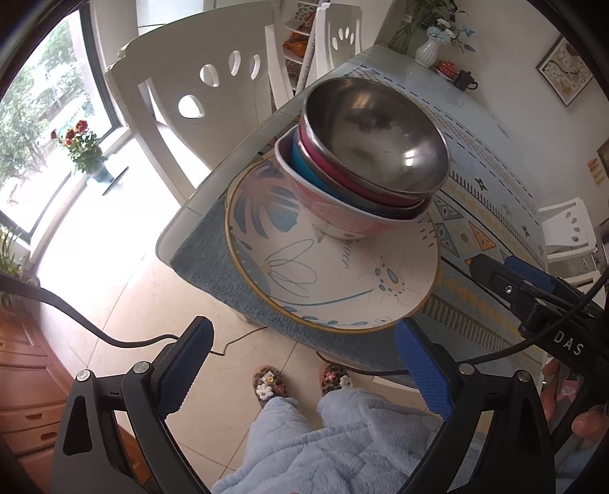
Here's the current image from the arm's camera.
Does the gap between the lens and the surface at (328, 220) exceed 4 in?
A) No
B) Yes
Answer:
B
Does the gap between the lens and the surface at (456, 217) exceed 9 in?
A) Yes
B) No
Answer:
A
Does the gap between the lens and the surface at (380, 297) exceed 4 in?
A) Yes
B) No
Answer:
A
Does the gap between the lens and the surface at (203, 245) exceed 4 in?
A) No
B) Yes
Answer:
B
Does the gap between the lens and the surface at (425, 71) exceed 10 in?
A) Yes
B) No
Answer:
A
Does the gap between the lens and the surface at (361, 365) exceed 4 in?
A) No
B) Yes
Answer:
B
